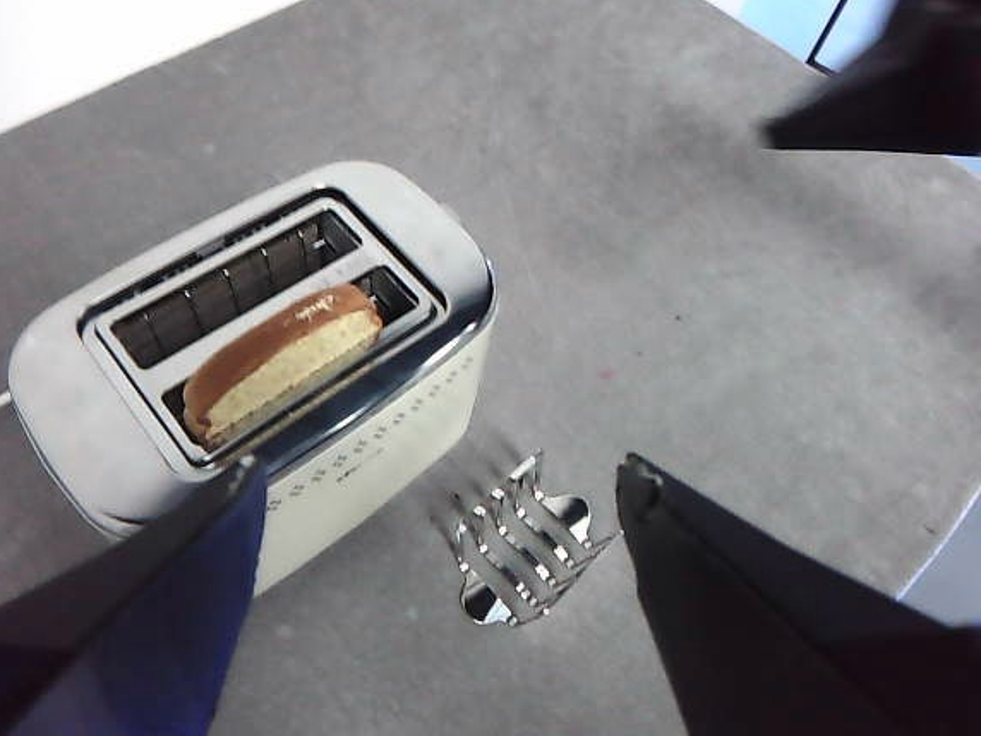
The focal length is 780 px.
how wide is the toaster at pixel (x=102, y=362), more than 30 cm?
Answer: no
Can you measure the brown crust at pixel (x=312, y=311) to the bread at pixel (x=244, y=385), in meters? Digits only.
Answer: 0.046
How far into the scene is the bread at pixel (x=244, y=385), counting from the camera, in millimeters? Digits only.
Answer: 356
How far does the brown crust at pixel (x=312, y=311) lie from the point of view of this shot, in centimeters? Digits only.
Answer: 36.6
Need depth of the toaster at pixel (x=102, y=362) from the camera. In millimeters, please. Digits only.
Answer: 399
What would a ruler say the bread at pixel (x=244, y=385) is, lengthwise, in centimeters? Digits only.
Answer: 10.4
